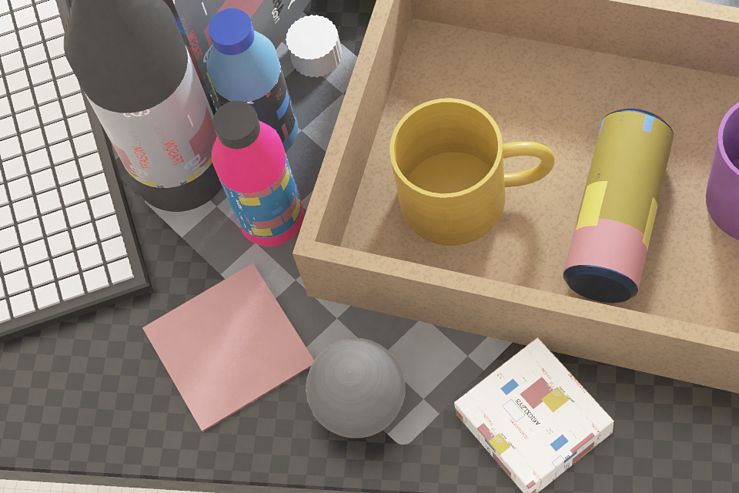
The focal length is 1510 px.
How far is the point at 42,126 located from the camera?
3.857ft

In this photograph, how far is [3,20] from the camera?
1219mm

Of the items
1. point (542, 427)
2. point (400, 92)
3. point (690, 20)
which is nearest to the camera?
point (542, 427)

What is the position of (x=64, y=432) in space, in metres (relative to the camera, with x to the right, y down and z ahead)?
(-0.219, 0.133, 1.081)

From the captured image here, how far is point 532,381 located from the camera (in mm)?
1030

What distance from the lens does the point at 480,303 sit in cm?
102.3

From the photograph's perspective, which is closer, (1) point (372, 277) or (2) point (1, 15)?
(1) point (372, 277)

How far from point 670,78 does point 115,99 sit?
0.426m

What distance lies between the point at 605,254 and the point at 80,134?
41.9cm

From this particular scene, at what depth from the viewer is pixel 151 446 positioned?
1069mm

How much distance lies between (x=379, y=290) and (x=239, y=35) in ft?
0.662

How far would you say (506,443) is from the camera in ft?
3.327

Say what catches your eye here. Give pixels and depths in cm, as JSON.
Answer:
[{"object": "cap", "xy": [314, 45], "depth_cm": 116.5}, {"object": "can", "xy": [619, 206], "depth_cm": 104.7}]

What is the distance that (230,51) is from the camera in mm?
1038

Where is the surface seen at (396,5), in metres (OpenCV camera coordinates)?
(0.021, -0.181, 1.130)

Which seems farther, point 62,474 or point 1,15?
point 1,15

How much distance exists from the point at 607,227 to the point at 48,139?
43.8 centimetres

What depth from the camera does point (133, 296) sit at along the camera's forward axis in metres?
1.116
